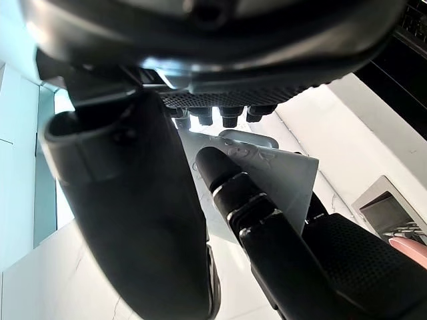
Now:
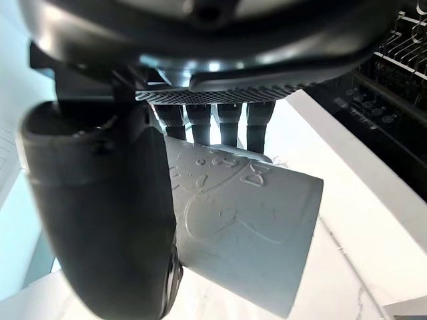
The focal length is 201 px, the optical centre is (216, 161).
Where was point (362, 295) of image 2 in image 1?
[335, 201]
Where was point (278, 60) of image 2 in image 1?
on the gripper
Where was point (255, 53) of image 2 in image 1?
on the gripper
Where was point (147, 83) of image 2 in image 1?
on the gripper
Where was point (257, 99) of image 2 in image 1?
on the gripper
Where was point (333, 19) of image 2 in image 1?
on the gripper
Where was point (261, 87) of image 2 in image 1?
on the gripper
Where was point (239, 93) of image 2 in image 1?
on the gripper
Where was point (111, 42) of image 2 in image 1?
on the gripper
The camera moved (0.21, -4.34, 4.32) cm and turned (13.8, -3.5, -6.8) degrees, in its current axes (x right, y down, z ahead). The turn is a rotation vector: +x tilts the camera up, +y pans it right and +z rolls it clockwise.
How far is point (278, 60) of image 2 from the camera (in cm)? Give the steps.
In image 1: it moves with the camera, so can't triangulate
Depth: about 4.7 cm
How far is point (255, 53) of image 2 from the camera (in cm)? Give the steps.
In image 1: it moves with the camera, so can't triangulate
Depth: about 4.5 cm
